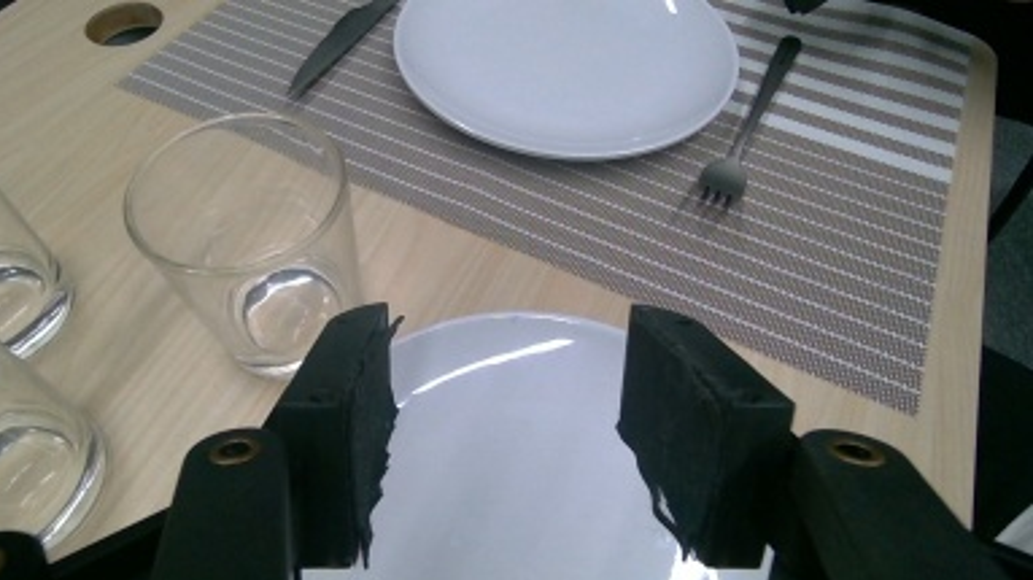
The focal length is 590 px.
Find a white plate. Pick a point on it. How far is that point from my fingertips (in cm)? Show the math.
Where the fingertips would meet: at (510, 362), depth ~ 11.4 cm
White plate: at (573, 79), depth ~ 34.7 cm
Forward = object depth - fingertip depth = 34.7 - 11.4 = 23.3 cm
Right of the fingertips ~ 5.7 cm
Down from the fingertips ~ -15.3 cm
Distance = sqrt(forward**2 + right**2 + down**2) = sqrt(23.3**2 + 5.7**2 + (-15.3)**2) = 28.5 cm
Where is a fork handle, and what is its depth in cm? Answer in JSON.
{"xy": [788, 47], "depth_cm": 36.7}
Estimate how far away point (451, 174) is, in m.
0.314
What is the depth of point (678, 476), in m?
0.085
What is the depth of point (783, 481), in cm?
7.3
